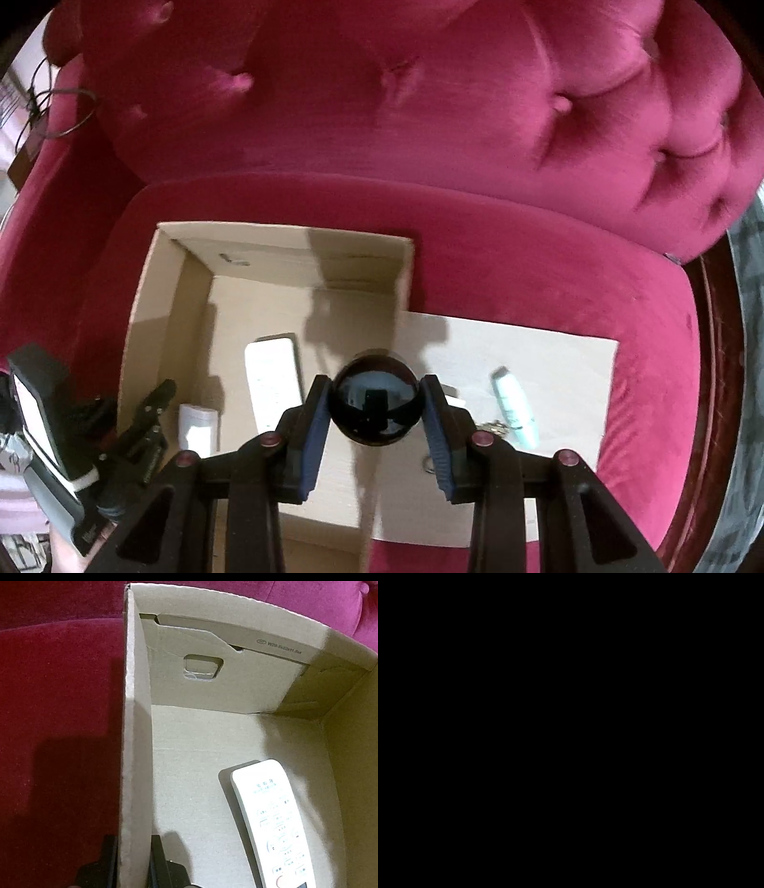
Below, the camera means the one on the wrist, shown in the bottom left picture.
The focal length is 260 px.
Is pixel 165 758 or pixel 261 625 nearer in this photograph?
pixel 261 625

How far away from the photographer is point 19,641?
0.827ft

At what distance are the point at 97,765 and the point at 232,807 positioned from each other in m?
0.110

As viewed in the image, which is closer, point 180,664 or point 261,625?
point 261,625

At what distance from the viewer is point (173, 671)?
7.57 inches

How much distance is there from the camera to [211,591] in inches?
5.40

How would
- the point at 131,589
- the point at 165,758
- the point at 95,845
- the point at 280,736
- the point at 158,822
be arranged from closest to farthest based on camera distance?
the point at 131,589 < the point at 95,845 < the point at 158,822 < the point at 165,758 < the point at 280,736

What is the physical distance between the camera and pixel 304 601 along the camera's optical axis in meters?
0.302

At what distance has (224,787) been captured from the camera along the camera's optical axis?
0.199m

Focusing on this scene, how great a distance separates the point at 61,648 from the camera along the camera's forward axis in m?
0.252

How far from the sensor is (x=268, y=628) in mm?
159

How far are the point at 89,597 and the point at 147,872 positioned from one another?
0.317 metres

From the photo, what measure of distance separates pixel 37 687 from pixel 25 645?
3.35 inches

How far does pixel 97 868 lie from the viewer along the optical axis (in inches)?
2.99

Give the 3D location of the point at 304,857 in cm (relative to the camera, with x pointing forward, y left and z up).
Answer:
(16.6, -9.4, -8.7)

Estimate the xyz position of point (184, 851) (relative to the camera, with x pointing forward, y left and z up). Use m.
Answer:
(0.167, 0.001, -0.082)

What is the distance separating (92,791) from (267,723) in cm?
17.2

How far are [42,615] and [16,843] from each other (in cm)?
29.1

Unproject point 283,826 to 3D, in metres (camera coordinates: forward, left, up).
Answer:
(0.171, -0.073, -0.063)

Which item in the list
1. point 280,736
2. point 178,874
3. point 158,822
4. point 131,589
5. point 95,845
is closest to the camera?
point 178,874

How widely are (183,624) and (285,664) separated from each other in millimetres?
87

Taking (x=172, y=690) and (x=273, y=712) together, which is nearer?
(x=172, y=690)

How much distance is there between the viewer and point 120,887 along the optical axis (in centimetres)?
6.0
